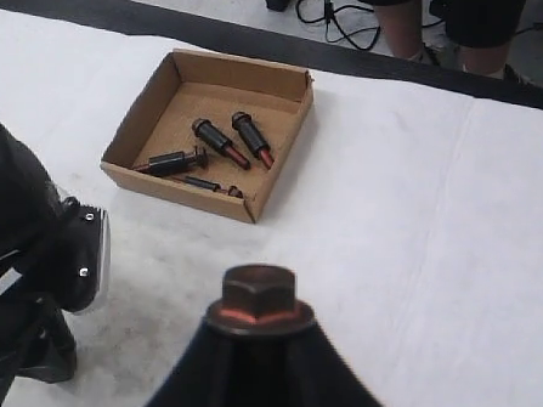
How far into the scene is the box at column 222, row 84, counting from the camera, in mm? Just the number.
=> 620
Estimate depth: the point at column 67, row 5. Use mm. Just the number.
=> 755
Estimate the camera's range to the bolt at column 259, row 298. Use mm. Just the number.
=> 105
Straight-line distance, the bolt at column 259, row 298 to the box at column 222, row 84, in mm? Just the number.
=> 536
